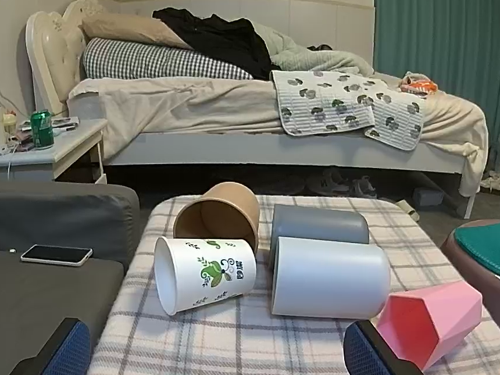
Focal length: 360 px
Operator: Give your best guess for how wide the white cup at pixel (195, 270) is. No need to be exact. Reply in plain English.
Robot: The white cup at pixel (195, 270): about 58 mm.
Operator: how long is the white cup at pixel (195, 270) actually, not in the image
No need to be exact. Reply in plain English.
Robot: About 95 mm, I think.
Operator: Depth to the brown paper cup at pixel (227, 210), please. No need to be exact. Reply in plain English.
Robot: Looks like 374 mm.
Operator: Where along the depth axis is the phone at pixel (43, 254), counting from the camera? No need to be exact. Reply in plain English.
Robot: Estimated at 754 mm.
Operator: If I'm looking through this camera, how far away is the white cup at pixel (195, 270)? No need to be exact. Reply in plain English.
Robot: It's about 299 mm away.
